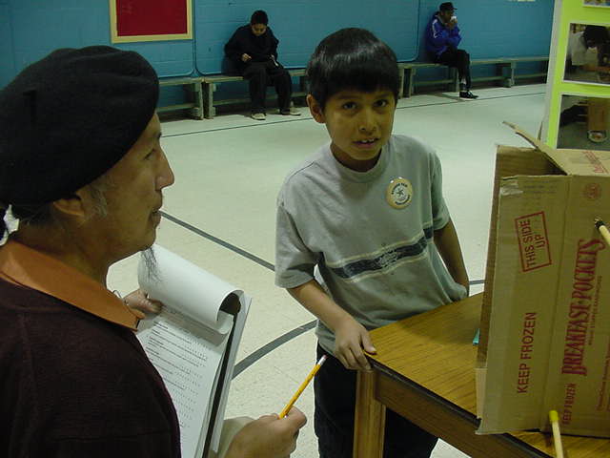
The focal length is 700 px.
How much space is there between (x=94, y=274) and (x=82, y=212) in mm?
99

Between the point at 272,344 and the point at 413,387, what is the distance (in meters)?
1.45

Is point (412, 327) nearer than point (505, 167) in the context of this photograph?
No

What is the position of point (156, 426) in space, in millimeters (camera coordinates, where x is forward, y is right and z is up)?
(771, -163, -217)

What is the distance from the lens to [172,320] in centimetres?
116

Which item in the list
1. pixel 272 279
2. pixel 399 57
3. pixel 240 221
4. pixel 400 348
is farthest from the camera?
pixel 399 57

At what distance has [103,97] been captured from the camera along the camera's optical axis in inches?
29.7

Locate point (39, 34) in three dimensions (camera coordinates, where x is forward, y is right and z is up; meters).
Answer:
(5.90, -2.23, 1.63)

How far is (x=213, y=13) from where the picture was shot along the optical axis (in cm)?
691

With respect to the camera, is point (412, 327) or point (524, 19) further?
point (524, 19)

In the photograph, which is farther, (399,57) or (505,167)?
(399,57)

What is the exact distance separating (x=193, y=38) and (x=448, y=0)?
374 cm

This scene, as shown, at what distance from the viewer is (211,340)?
109cm

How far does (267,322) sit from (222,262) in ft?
2.13

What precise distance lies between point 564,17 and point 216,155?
331 cm

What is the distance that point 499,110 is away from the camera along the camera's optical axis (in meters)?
7.67

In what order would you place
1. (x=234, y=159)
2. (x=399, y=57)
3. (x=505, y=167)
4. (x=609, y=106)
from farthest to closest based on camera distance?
(x=399, y=57) > (x=234, y=159) > (x=609, y=106) > (x=505, y=167)

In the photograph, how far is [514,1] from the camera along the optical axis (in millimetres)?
9492

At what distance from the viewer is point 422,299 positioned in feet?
4.71

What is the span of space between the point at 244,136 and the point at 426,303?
188 inches

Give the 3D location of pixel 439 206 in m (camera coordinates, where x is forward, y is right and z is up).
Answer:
(1.51, 0.29, 0.05)

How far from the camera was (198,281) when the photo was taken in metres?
1.12

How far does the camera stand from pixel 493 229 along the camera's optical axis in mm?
1070
